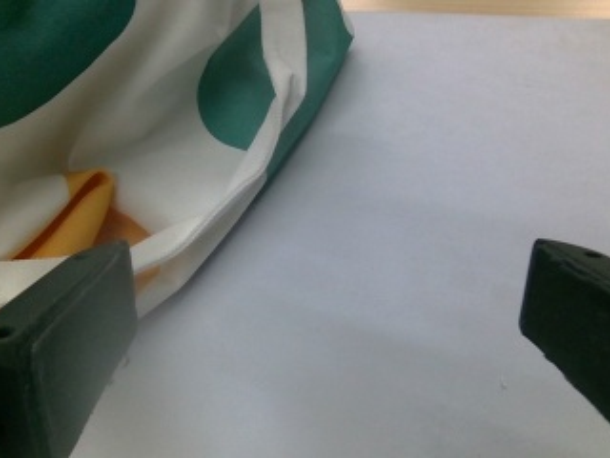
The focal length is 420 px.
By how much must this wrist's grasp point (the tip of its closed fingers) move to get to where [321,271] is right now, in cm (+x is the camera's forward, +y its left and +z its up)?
(7.6, -0.3, -1.3)

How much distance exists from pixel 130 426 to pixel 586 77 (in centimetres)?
29.0

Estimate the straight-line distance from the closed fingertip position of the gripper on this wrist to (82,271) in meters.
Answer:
0.059

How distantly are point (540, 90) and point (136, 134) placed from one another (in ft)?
0.727

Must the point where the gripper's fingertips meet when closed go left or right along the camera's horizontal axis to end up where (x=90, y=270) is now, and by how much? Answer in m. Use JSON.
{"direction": "left", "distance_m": 0.045}

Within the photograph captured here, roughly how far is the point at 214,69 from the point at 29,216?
0.368ft

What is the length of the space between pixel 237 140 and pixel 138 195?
5.6 cm

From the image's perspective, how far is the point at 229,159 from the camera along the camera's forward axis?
20.3 centimetres

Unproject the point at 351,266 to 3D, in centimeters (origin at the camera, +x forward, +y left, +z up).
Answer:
(18.7, -2.1, -1.7)

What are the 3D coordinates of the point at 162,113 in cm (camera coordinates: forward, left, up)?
(20.7, 7.2, 5.9)

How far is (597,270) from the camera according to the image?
0.261 ft

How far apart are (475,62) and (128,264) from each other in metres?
0.259

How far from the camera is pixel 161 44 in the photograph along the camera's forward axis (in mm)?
188

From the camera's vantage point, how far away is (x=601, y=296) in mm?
75

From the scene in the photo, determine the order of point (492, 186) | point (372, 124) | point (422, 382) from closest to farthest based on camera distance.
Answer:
1. point (422, 382)
2. point (492, 186)
3. point (372, 124)

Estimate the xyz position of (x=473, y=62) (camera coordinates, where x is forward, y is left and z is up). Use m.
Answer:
(0.268, -0.108, 0.107)

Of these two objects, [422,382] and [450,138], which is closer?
[422,382]

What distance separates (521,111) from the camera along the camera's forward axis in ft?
0.754

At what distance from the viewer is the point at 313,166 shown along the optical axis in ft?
0.766

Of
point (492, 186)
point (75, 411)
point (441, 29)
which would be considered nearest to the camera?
point (75, 411)

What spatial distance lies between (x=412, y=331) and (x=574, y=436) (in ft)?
0.191

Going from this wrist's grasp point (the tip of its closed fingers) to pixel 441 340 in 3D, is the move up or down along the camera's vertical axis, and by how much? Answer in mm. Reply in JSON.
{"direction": "down", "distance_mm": 36}

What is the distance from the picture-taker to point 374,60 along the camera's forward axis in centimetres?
29.3

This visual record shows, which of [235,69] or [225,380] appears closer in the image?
[225,380]

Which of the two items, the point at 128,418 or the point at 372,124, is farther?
the point at 372,124

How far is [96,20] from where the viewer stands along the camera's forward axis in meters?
0.162

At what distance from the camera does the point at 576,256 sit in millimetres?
85
